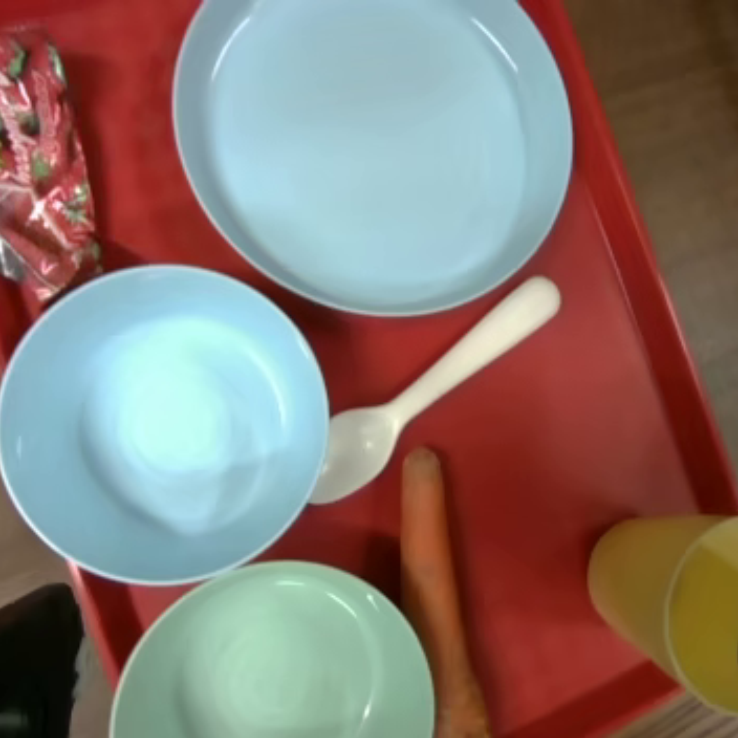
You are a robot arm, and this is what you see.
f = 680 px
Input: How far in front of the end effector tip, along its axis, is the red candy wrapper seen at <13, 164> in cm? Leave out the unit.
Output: 21.6
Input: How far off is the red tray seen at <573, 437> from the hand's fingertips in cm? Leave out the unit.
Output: 25.5
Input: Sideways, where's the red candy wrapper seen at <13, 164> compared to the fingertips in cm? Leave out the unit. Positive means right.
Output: -16.6
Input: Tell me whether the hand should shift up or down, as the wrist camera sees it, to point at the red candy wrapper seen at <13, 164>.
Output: up
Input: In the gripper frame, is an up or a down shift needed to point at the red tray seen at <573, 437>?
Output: down
